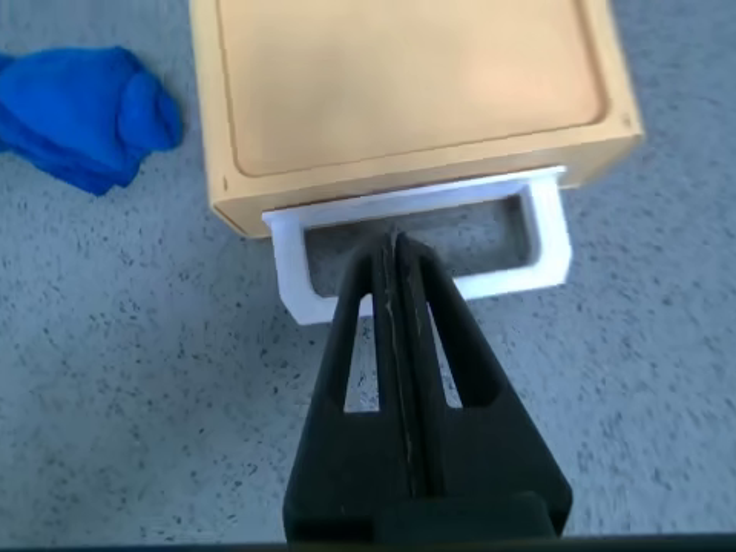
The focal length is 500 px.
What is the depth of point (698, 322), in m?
0.28
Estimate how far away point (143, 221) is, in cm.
29.9
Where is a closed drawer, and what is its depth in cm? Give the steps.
Position in the image: (405, 85)
Opposite edges: (206, 162), (611, 162)
Span in the image = 611 - 206 = 405 px
Actual span ~ 19.2 cm
Depth = focal length * actual span / span in the image = 500 * 19.2 / 405 = 23.7 cm
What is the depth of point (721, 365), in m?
0.27
